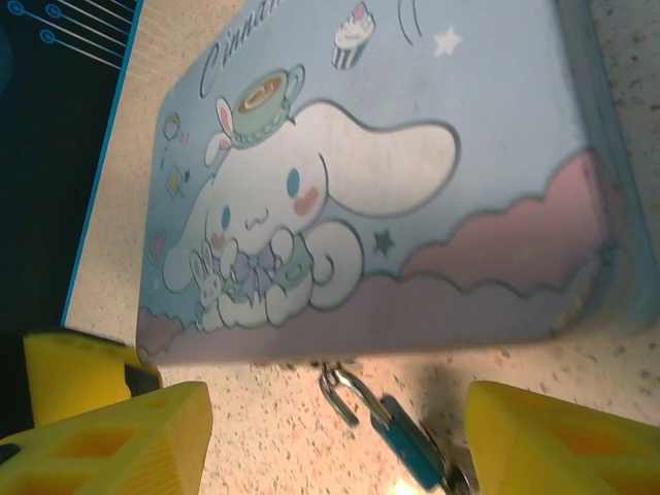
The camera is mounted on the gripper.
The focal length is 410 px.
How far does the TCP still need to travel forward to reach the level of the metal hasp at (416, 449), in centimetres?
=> 2.2 cm
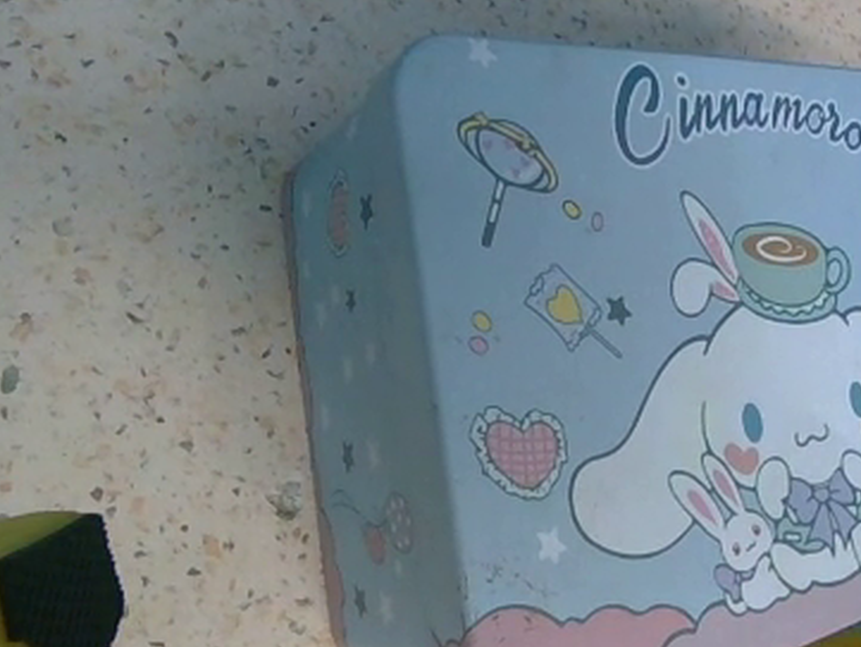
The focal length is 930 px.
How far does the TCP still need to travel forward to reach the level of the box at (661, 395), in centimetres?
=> 8.2 cm
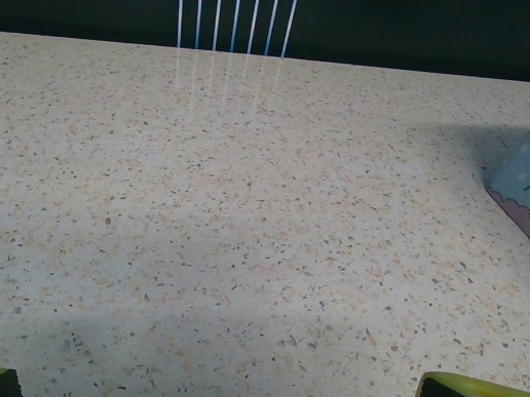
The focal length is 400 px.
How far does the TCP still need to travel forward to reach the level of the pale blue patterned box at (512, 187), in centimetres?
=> 19.4 cm
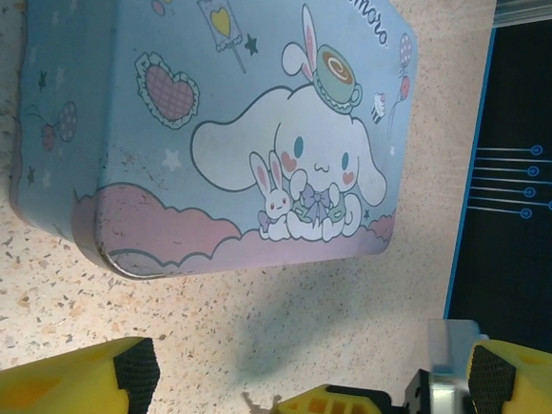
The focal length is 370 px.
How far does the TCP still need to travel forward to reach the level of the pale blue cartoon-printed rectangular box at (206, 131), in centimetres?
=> 4.0 cm
